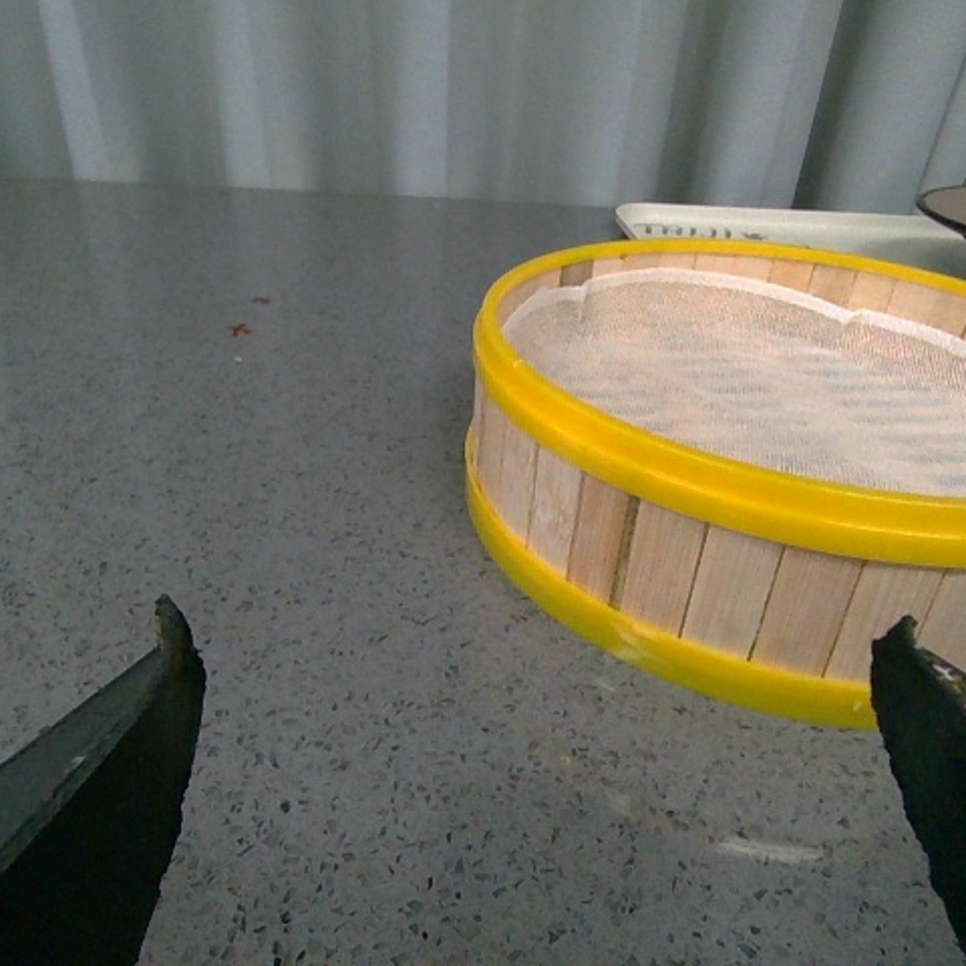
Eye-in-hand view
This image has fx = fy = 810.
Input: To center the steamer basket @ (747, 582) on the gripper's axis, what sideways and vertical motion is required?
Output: Move the gripper 6.1 cm to the right and 4.5 cm down.
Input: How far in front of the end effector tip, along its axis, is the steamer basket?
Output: 7.9 cm or so.
